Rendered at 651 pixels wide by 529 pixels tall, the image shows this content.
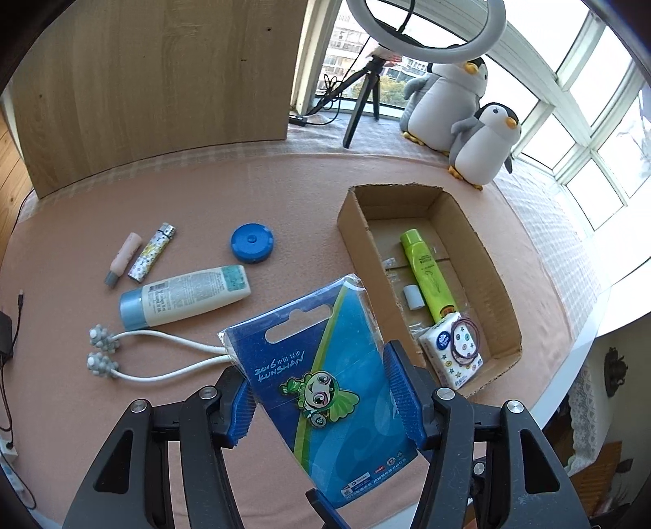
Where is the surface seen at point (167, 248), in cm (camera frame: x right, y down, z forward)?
(-19.4, -3.5, 26.0)

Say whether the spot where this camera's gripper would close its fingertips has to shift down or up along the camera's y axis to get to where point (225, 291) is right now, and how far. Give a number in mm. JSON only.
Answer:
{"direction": "up", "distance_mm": 21}

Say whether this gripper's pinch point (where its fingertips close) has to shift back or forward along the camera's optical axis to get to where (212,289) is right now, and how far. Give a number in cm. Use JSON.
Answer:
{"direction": "forward", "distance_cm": 9.9}

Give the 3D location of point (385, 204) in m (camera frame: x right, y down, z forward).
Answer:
(0.081, -0.100, 0.325)

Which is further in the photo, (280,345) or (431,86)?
(431,86)

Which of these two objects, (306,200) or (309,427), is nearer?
(309,427)

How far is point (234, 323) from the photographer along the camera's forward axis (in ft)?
0.798

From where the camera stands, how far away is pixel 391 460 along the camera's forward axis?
0.101 m

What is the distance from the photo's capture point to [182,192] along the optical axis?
0.301 m

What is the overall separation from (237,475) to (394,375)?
0.203 metres

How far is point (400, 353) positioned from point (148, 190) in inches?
15.34

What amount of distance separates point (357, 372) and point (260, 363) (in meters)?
0.040

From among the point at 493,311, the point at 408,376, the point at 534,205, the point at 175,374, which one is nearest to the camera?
the point at 408,376

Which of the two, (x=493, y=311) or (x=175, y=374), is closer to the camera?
(x=175, y=374)

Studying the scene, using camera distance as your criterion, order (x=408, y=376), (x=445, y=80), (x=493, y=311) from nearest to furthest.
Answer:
1. (x=408, y=376)
2. (x=493, y=311)
3. (x=445, y=80)

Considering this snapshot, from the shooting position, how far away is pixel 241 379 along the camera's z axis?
0.088 meters

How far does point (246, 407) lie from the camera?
0.084 metres

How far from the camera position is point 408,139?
1.691 ft

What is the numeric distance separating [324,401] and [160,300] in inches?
7.85

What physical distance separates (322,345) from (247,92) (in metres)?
0.403

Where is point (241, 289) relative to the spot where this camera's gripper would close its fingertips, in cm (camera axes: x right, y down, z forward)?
(-8.6, -2.3, 11.2)

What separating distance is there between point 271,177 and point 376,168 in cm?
19.0

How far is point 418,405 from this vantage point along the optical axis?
2.85 inches

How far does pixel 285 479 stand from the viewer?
0.181 metres

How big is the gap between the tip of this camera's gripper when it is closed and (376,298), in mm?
143

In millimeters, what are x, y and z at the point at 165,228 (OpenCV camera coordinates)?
(-199, -60, 259)

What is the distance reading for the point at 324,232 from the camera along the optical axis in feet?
1.053
